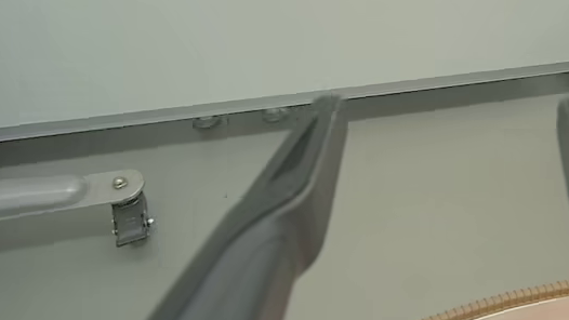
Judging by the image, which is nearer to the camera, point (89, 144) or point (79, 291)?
point (79, 291)

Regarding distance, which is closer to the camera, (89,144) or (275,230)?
(275,230)

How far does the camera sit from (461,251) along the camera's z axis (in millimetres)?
616

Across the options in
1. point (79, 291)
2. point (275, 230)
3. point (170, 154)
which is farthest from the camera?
point (170, 154)

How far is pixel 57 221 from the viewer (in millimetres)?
740

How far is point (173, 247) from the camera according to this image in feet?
2.271

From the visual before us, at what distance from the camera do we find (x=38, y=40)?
668mm

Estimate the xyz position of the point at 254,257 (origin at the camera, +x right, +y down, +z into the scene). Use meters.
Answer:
(-0.004, 0.014, 0.082)

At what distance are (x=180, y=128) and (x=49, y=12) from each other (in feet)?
0.831

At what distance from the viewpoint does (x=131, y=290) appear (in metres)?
0.659

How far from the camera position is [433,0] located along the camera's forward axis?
645 millimetres

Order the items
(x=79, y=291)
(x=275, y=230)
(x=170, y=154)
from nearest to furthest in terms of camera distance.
1. (x=275, y=230)
2. (x=79, y=291)
3. (x=170, y=154)

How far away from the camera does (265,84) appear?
0.724 metres

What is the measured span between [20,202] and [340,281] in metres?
0.354

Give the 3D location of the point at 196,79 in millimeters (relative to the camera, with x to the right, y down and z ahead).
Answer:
(-105, -104, 712)

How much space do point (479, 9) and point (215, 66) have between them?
1.156 ft

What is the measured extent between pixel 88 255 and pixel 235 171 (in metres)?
0.198

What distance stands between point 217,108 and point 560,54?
504 mm

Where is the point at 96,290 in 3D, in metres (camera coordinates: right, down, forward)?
(-0.199, 0.143, 0.665)

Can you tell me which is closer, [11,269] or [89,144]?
[11,269]

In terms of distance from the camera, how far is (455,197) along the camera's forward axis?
679 millimetres

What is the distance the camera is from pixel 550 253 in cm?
59.0

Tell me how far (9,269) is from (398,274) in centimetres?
44.8
